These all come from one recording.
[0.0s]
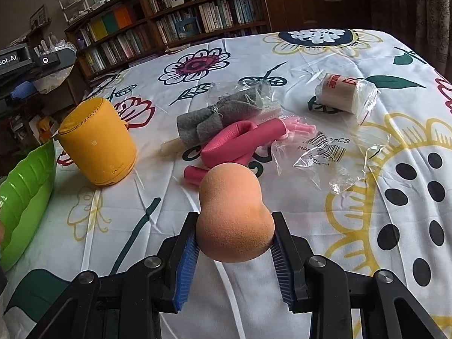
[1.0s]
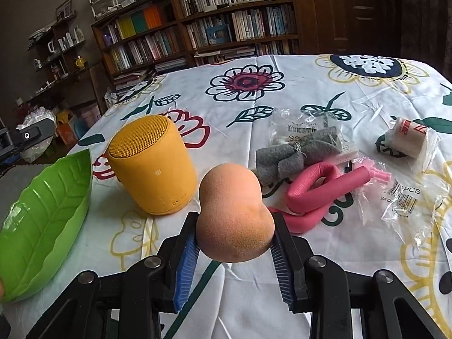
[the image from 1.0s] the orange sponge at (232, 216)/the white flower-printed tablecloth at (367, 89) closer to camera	orange sponge
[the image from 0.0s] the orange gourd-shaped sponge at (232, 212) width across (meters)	0.033
